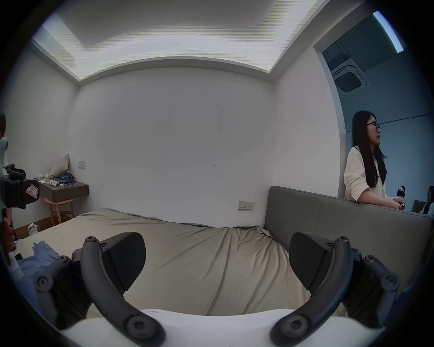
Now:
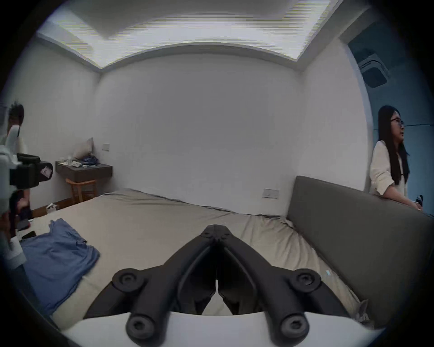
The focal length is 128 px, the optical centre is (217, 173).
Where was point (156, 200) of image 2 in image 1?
[133, 219]
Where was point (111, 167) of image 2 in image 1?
[87, 186]
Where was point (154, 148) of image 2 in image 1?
[128, 166]
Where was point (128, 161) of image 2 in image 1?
[103, 179]
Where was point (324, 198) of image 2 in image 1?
[298, 207]
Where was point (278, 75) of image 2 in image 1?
[250, 88]
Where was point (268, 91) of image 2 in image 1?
[239, 105]
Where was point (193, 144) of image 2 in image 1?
[166, 162]
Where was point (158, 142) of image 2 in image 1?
[132, 160]
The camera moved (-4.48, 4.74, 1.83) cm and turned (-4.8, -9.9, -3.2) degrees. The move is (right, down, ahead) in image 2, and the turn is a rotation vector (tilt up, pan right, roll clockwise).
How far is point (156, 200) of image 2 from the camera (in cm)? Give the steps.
Match in image 1: (133, 219)
Lens distortion: too large to triangulate
Depth by eye ≈ 123.0 cm
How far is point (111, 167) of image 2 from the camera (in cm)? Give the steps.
Match in image 1: (87, 186)
Lens distortion: too large to triangulate
Depth by eye ≈ 135.2 cm
